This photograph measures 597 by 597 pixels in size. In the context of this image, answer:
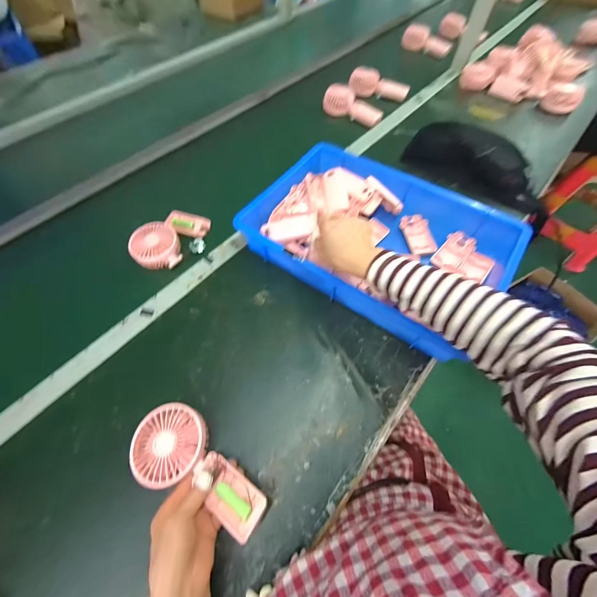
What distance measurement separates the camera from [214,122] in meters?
0.80

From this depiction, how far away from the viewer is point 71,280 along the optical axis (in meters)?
0.78

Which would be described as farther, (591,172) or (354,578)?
(591,172)

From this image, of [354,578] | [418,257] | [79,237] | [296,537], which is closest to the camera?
[354,578]

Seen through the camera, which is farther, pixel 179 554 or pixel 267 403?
pixel 267 403

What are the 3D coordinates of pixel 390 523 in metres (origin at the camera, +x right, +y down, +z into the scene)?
(0.086, 0.211, 0.256)

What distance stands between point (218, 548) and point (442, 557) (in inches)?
10.29

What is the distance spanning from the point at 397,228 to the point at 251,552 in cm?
56.8

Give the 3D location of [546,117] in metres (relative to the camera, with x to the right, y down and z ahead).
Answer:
(0.705, -0.517, 0.780)

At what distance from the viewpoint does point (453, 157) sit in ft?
2.10

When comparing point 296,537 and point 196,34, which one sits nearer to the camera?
point 296,537

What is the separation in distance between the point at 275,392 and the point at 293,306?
5.96 inches

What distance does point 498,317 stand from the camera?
10.90 inches

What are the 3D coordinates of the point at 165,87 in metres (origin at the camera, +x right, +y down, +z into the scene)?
(-0.555, -0.879, 1.141)

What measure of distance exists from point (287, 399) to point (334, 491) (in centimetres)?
13.0

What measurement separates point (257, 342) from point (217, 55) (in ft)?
4.38

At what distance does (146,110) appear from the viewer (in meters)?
1.15

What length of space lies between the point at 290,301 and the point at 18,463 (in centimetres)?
43.3

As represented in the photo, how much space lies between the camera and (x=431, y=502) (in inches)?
14.26

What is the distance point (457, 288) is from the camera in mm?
305

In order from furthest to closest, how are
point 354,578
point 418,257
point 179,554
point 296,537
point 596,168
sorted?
point 596,168, point 418,257, point 296,537, point 179,554, point 354,578

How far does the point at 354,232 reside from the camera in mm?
388

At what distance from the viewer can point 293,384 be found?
1.359ft
